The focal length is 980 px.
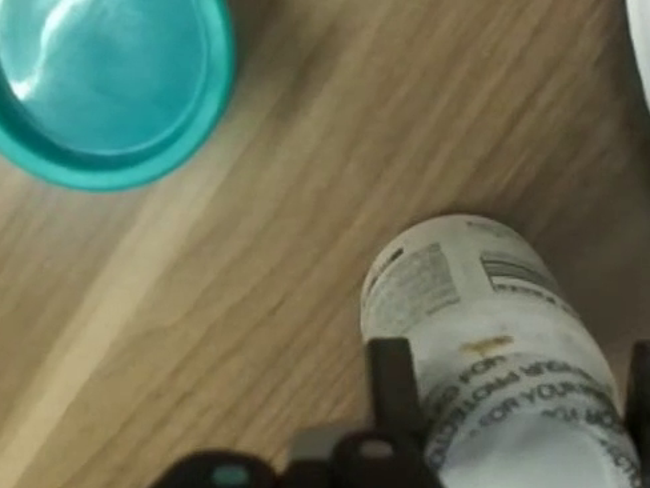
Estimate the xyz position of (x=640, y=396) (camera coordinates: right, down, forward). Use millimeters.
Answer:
(53, 26, 162)

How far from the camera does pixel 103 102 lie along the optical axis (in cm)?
18.0

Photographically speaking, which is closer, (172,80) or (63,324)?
(172,80)

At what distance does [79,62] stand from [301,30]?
0.201 ft

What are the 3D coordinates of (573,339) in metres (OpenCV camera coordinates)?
(0.044, 0.017, 0.173)

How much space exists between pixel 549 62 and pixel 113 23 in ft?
0.33

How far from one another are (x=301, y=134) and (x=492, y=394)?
0.10m

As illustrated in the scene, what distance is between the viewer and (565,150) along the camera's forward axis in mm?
226

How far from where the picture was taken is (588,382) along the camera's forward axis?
16.1 cm

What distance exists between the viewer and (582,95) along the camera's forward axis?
0.729ft

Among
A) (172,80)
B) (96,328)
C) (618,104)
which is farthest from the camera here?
(96,328)

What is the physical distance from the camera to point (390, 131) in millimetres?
228

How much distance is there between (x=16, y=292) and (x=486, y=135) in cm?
12.3

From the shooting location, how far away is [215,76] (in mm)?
172

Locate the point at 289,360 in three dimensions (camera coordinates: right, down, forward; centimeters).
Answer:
(-0.9, 3.0, 24.8)

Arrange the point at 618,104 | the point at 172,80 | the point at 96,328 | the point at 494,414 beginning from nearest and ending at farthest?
1. the point at 494,414
2. the point at 172,80
3. the point at 618,104
4. the point at 96,328

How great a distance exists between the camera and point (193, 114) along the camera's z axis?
0.577ft

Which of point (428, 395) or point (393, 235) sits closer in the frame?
point (428, 395)

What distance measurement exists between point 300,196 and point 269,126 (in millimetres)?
18

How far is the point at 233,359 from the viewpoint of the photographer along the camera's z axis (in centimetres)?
24.9

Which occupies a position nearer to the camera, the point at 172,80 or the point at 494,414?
the point at 494,414

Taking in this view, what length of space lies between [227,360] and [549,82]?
4.12 inches

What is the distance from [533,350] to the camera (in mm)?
164
